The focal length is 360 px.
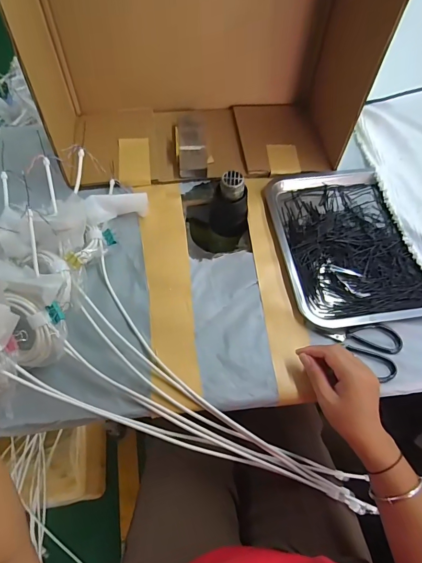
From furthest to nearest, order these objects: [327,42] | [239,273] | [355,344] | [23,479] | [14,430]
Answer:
[23,479] > [327,42] > [239,273] > [355,344] > [14,430]

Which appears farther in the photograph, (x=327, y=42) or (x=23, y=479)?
(x=23, y=479)

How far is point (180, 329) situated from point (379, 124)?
564 mm

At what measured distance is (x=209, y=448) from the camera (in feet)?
1.471

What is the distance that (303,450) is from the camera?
51.3 centimetres

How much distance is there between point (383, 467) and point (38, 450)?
2.619ft

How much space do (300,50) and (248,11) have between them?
11.3 cm

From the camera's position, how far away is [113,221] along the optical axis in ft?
1.994

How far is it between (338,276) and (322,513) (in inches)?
13.39

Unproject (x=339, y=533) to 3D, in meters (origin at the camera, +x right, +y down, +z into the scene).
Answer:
(0.178, 0.348, 0.458)

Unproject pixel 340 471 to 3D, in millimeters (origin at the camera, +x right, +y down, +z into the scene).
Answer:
(199, 294, 524)

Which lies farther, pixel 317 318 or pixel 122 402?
pixel 317 318

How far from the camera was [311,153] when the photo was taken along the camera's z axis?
712 millimetres

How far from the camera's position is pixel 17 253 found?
49.7 cm

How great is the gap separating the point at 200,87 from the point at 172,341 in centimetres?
55.2

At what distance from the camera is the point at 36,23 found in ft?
1.932

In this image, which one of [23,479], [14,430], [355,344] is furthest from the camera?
[23,479]

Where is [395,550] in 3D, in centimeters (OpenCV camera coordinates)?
(21.7, 31.7, 39.0)

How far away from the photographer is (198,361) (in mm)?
488

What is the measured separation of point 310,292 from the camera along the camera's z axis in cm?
55.4

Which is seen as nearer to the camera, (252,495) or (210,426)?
(210,426)

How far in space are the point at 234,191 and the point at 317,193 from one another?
0.571 ft

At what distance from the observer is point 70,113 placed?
2.352 feet
